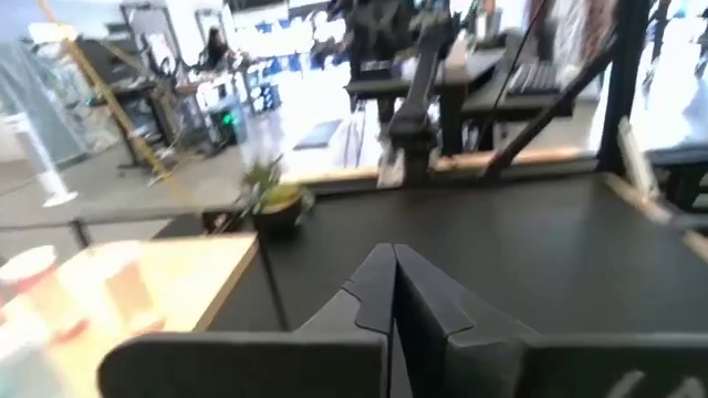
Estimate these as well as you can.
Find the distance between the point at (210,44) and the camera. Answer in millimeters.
About 4618 millimeters.

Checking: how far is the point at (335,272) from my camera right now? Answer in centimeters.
About 52.9 centimeters.

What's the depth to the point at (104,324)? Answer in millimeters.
About 260 millimeters.

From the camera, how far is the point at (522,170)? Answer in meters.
About 0.719 meters.

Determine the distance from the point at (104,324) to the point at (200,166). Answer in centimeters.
About 401.9 centimeters.

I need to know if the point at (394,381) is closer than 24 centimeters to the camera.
No.

